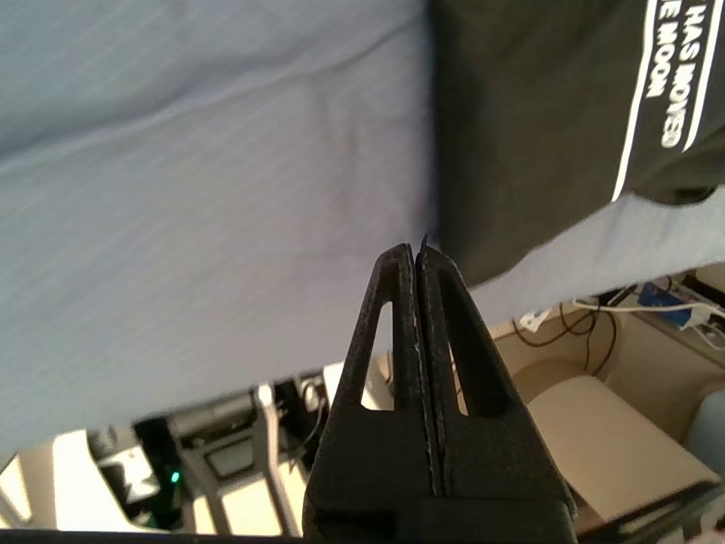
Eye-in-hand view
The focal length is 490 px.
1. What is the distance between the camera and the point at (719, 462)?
~105.4 centimeters
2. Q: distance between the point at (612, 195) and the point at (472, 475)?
~21.2 centimeters
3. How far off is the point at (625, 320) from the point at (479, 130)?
~128.7 centimeters
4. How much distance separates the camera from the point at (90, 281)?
~21.2 centimeters
